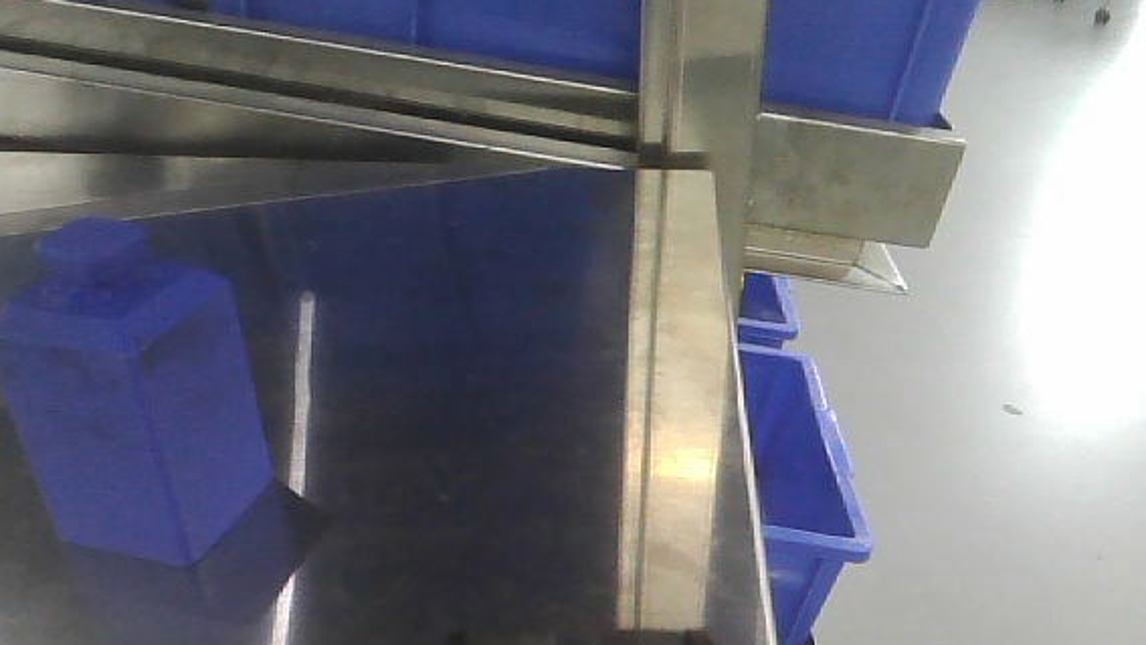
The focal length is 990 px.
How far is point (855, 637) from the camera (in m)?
1.575
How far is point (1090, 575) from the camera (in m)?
1.696
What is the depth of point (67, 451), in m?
0.267
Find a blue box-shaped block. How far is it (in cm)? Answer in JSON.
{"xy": [120, 356], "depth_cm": 24.3}
